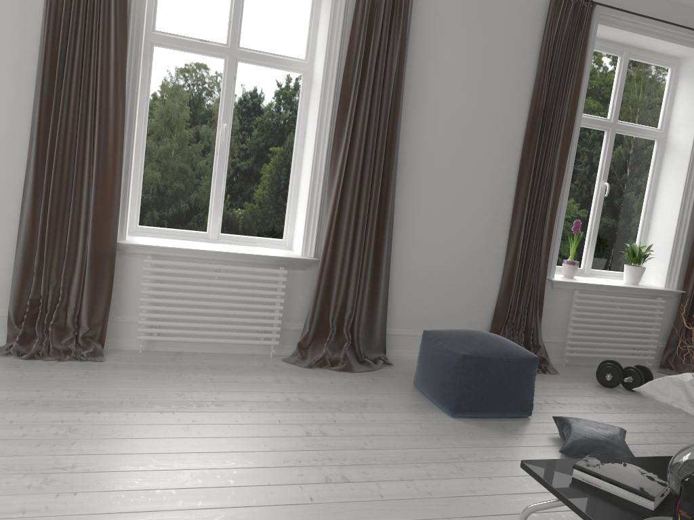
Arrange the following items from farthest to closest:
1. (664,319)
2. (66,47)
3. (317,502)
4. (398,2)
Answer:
(664,319), (398,2), (66,47), (317,502)

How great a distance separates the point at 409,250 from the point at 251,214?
3.73ft

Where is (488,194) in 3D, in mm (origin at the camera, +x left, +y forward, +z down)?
(-1033, 4374, -476)

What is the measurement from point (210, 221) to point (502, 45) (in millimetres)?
2387

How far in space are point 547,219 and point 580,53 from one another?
1206 mm

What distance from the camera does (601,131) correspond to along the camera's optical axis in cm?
501

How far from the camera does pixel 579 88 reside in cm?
436

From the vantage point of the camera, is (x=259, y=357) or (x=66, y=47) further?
(x=259, y=357)

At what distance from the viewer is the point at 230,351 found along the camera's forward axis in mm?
3952

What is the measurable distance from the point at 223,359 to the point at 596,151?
347 cm

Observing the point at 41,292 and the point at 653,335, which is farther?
the point at 653,335

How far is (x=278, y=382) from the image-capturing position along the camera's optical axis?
3.50m

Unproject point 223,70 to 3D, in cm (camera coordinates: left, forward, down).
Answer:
(83, 402, -127)

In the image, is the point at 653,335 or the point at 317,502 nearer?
the point at 317,502

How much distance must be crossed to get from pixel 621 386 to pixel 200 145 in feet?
11.3

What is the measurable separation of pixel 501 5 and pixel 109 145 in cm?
277

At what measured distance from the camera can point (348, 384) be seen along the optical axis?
143 inches

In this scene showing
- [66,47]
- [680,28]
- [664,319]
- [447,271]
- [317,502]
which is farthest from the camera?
[664,319]

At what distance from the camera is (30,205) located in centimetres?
337

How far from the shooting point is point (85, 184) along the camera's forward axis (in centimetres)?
342

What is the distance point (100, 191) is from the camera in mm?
3449

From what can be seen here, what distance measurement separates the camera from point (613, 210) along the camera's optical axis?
5170 mm

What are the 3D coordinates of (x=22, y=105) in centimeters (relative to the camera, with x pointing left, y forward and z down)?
(183, 338, -87)
